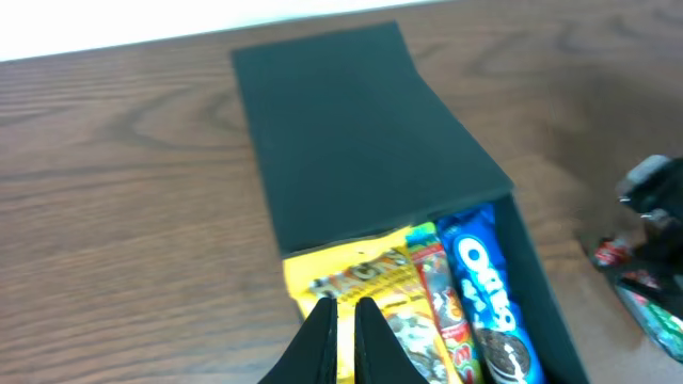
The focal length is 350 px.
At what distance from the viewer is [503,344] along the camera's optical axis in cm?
29.3

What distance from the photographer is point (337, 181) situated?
11.70 inches

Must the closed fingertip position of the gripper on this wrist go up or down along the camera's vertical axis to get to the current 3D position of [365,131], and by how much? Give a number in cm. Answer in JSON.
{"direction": "up", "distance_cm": 9.2}

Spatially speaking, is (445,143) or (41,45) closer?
(445,143)

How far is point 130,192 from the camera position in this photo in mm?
329

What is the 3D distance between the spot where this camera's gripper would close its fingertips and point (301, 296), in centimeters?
15.2

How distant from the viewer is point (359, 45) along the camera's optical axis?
0.400 metres

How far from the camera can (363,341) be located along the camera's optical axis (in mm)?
67

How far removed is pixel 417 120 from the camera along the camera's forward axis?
13.65 inches

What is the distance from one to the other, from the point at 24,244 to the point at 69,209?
4.6 cm

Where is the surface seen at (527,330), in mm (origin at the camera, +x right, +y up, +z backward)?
(160, -121, -300)

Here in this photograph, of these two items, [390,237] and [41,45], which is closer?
[390,237]

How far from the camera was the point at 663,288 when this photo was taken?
29.6 cm

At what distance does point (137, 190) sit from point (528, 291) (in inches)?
14.51

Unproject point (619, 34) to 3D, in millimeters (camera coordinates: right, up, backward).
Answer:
(369, 212, -460)

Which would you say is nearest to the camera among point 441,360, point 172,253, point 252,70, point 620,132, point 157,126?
point 441,360

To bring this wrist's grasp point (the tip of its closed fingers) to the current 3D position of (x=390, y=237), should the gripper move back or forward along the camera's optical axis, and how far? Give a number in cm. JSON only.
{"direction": "forward", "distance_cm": 18.4}

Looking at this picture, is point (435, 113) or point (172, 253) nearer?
point (172, 253)

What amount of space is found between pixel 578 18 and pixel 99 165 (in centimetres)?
60.2

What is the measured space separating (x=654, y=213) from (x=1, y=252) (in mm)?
548

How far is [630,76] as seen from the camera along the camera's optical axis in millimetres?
443

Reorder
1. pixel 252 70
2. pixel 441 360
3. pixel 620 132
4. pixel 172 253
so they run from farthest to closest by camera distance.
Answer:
pixel 620 132 → pixel 252 70 → pixel 172 253 → pixel 441 360

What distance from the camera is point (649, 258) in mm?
283

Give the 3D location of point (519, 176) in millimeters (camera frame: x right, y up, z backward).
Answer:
(194, 18, -384)

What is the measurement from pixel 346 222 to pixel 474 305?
142mm

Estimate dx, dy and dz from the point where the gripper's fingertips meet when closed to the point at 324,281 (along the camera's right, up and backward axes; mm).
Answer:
(-13, -30, -155)

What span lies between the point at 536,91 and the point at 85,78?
504 millimetres
